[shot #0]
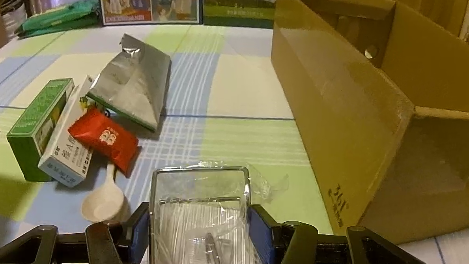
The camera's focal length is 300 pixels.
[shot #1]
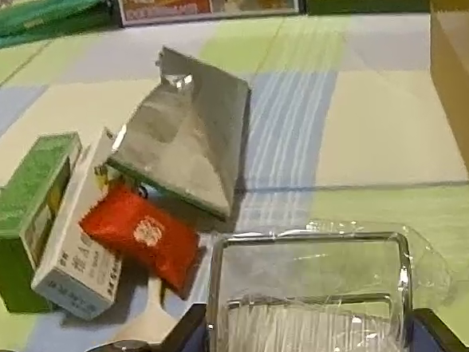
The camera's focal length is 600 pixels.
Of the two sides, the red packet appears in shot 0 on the left.
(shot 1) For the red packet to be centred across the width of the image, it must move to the right.
